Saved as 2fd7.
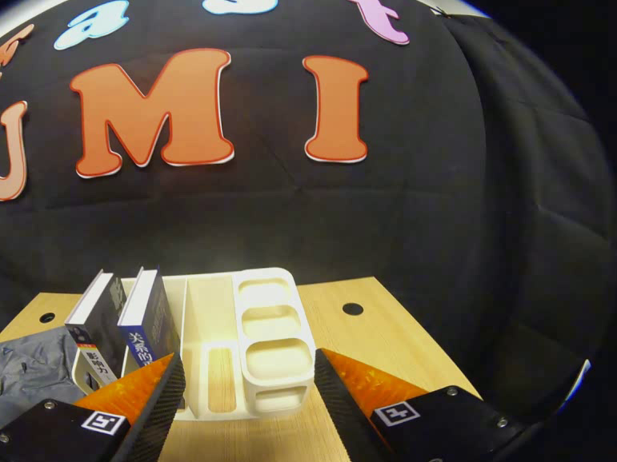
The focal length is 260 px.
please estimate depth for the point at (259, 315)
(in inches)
14.2 inches
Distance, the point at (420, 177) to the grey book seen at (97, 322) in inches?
29.7 inches
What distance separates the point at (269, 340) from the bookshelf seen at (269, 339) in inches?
0.1 inches
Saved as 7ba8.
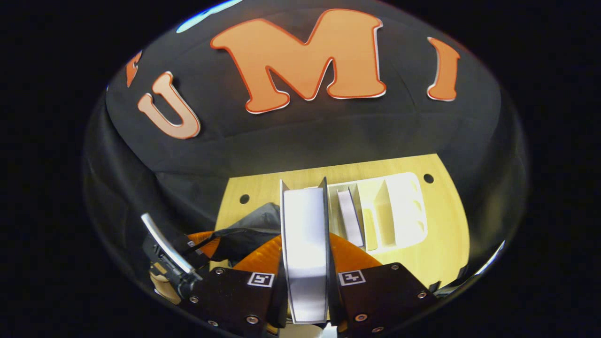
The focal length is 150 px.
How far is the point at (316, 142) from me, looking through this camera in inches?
19.4 inches
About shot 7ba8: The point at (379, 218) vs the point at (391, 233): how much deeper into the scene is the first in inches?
5.0 inches
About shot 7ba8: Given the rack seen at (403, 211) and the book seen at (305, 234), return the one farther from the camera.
The rack
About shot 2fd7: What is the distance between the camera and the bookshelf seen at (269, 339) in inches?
12.3 inches
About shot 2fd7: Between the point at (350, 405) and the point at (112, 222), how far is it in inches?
23.7 inches
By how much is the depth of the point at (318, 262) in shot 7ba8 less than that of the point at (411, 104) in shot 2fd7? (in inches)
17.8 inches
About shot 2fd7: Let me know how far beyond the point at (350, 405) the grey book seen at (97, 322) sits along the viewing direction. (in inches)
5.2 inches
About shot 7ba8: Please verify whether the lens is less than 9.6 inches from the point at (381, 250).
No
